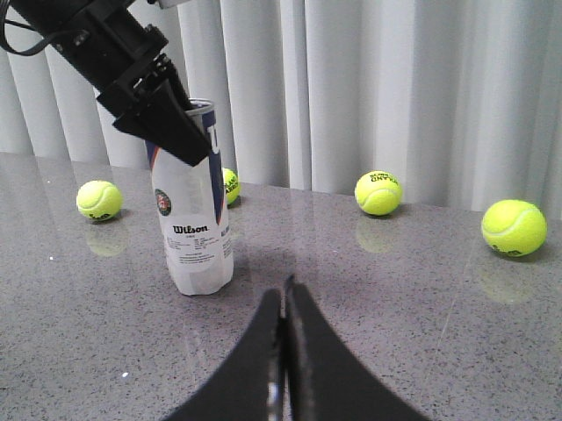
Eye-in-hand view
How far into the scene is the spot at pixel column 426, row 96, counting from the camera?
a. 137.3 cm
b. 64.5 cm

b

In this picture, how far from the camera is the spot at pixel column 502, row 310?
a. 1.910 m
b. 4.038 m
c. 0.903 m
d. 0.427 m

d

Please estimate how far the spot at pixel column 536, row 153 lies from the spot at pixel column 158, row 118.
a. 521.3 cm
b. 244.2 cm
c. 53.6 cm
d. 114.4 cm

c

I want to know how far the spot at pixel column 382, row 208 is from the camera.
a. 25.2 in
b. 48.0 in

a

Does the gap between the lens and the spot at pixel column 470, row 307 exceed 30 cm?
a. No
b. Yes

b

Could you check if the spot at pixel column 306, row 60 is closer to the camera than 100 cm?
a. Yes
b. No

a

